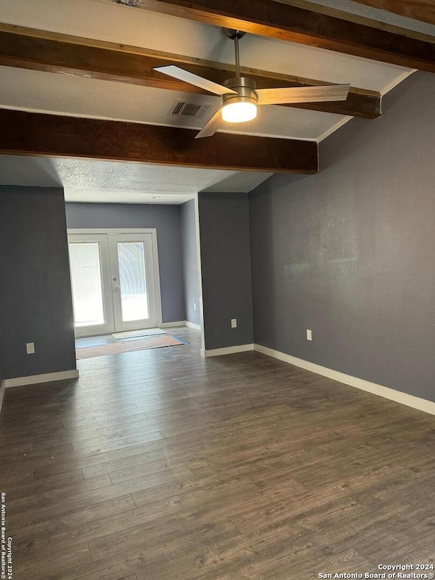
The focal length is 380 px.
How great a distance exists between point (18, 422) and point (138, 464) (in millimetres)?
1442

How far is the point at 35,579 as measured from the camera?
160 cm

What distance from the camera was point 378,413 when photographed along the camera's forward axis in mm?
3072

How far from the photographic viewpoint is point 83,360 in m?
5.39

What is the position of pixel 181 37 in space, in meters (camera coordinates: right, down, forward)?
(-0.22, -1.56, 2.33)

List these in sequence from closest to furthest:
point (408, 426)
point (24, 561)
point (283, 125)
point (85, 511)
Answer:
point (24, 561)
point (85, 511)
point (408, 426)
point (283, 125)

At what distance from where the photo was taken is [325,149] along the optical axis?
12.9 feet

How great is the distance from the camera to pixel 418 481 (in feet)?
7.07

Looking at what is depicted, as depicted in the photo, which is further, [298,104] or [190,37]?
[298,104]

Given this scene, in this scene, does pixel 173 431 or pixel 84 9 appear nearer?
pixel 84 9

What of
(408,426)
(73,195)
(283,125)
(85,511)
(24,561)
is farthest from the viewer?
(73,195)

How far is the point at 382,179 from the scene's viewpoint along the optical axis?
3.32 m

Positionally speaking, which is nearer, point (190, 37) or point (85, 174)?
point (190, 37)

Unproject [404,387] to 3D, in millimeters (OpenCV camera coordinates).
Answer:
(1601, 840, 3248)

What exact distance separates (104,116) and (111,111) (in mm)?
89

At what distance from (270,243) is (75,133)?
2.74 meters

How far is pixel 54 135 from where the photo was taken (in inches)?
117

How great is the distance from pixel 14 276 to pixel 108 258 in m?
3.00

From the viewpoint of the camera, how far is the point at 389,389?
11.1 ft

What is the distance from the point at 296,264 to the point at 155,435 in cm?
258

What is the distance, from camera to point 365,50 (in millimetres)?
2281

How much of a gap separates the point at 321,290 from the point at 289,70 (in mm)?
2210

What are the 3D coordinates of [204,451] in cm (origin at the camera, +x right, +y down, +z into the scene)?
(-9, 111, 262)
